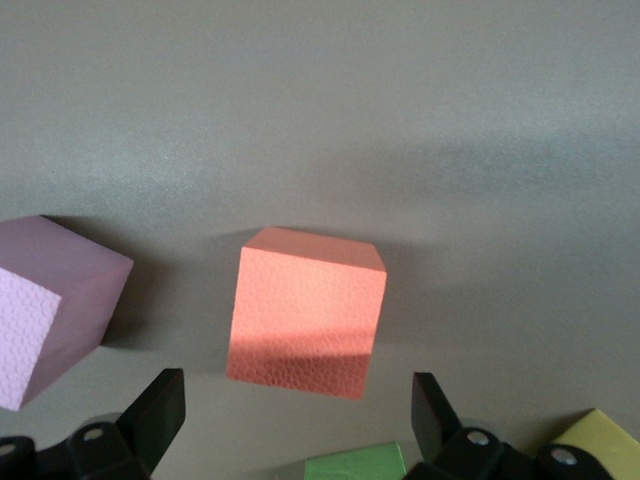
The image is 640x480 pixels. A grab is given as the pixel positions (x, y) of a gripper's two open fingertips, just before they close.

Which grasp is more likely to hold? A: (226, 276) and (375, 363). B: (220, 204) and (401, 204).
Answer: A

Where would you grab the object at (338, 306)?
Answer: [[224, 288], [389, 316]]

